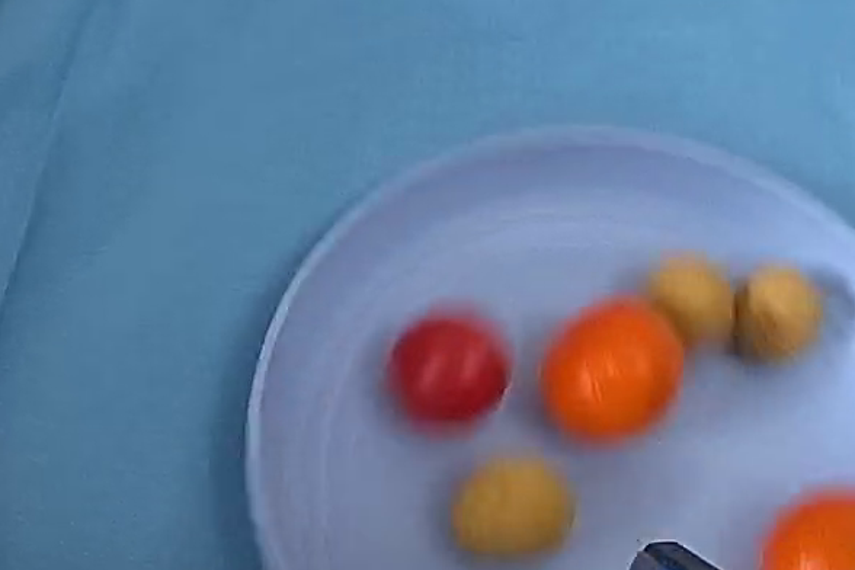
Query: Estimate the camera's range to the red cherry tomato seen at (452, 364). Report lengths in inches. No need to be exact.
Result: 10 in.
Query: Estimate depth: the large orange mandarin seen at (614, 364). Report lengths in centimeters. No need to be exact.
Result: 25 cm.
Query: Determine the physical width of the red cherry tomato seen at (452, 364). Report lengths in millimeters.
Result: 30 mm.
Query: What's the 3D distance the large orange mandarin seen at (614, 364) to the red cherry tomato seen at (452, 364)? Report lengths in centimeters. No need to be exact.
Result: 4 cm.
